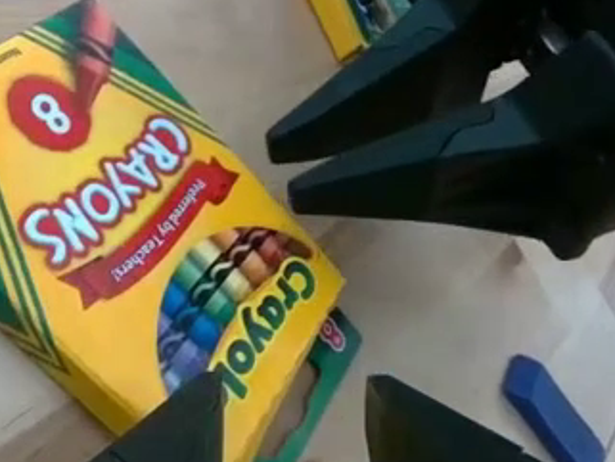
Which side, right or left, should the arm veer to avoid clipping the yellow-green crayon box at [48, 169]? right
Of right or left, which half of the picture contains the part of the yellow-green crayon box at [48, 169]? left
